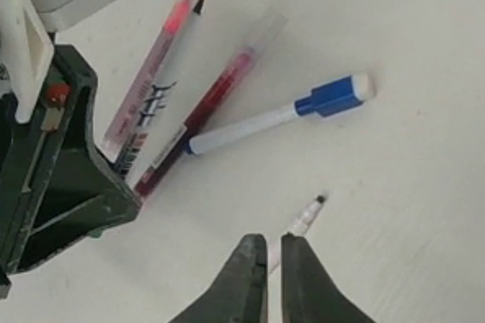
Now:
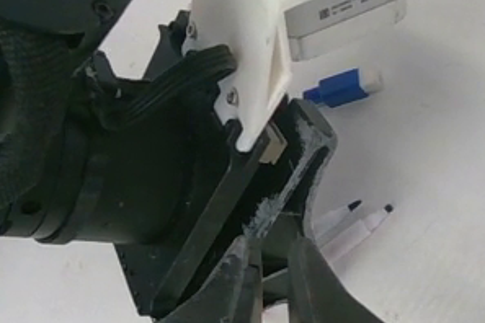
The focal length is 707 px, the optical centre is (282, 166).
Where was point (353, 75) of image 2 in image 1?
[346, 84]
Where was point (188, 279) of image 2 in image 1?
moved
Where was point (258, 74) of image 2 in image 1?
moved
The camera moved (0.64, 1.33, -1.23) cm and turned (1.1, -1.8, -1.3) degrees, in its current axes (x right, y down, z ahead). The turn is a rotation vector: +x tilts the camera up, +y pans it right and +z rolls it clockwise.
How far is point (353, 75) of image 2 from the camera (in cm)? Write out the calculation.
In image 1: (346, 84)
Lens distortion: small
Corrected for the turn = (346, 84) rotated by (-1.1, 1.8, 1.3) degrees = (370, 99)
Shift in y = 99 - 75 = 24 px
Pixels from centre = 99 - 166 = -67 px
Depth = (focal length * move down - pixels from centre * move ahead) / shift = (707 * 1.33 - (-67) * (-1.23)) / 24 = (940.31 - 82.41) / 24 = 857.9 / 24 = 35.7 cm
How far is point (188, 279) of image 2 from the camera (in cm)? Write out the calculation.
In image 1: it moved, so can't triangulate
Estimated depth: about 24.8 cm
